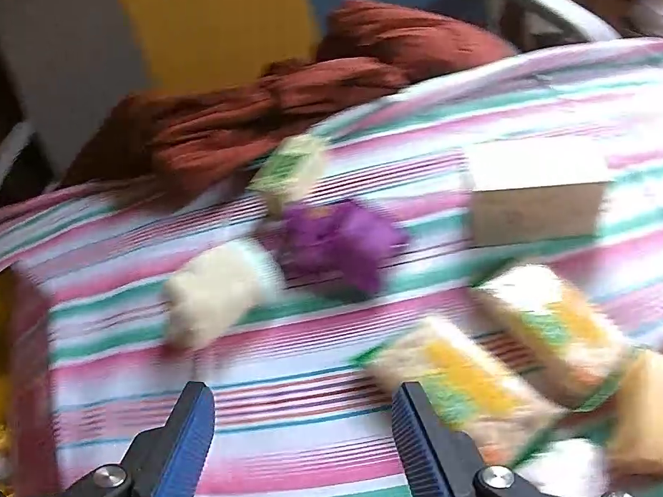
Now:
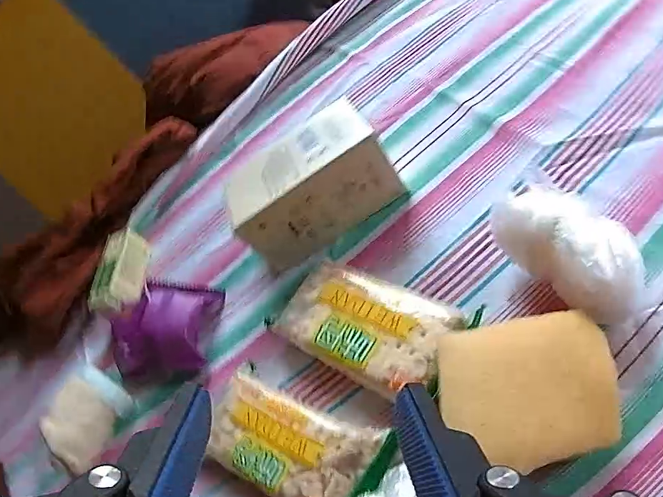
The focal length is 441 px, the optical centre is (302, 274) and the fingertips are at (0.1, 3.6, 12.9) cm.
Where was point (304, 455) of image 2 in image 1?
[494, 406]
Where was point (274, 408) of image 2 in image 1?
[469, 356]
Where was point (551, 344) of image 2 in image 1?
out of view
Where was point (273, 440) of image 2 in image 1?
[469, 384]
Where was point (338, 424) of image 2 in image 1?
[524, 390]
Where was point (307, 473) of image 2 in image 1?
[494, 422]
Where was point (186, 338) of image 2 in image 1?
[375, 261]
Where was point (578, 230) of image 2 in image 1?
out of view
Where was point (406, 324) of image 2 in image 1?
[595, 334]
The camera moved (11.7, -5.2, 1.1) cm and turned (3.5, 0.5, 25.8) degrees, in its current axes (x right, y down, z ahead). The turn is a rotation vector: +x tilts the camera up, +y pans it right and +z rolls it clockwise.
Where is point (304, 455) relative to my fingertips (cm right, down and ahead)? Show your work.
Match in image 1: (494, 406)
Lens distortion: too large to triangulate
Depth ≈ 18.8 cm
Right of the camera ≈ 0.1 cm
Down from the camera ≈ 8.2 cm
From the fingertips = (right, down, depth) − fingertips = (0.1, 8.2, 18.8) − (0.1, 3.6, 12.9) = (0.0, 4.6, 5.9) cm
Between the fingers? no
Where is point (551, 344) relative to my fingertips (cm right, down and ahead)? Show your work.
Match in image 1: out of view, so can't triangulate
Depth ≈ 14.1 cm
Right of the camera ≈ 9.1 cm
Down from the camera ≈ 2.6 cm
From the fingertips = (right, down, depth) − fingertips = (9.1, 2.6, 14.1) − (0.1, 3.6, 12.9) = (9.0, -1.0, 1.2) cm
Between the fingers? no
